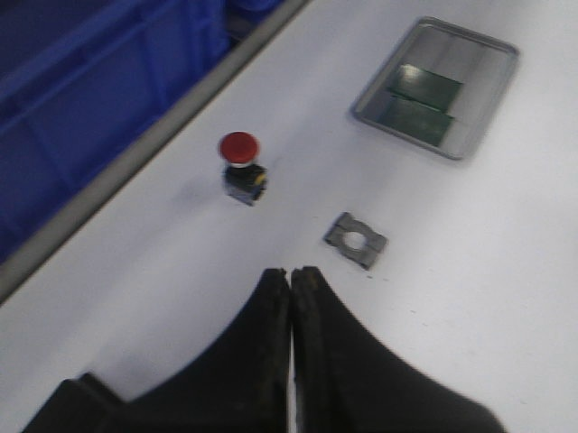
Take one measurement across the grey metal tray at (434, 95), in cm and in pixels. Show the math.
Physical span ≈ 15.5 cm
Opposite edges: (388, 60), (493, 110)
Span in the image = √((493 - 388)² + (110 - 60)²) = 116 px
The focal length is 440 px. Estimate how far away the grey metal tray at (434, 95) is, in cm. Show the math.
Distance from the camera = focal length × physical span / span in the image = 440 × 15.5 / 116 = 58.8 cm
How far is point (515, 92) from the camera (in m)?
0.601
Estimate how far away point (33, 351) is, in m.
0.380
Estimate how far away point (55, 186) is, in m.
0.411
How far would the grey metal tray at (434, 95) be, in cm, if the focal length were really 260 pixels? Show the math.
Distance from the camera = focal length × physical span / span in the image = 260 × 15.5 / 116 = 34.7 cm
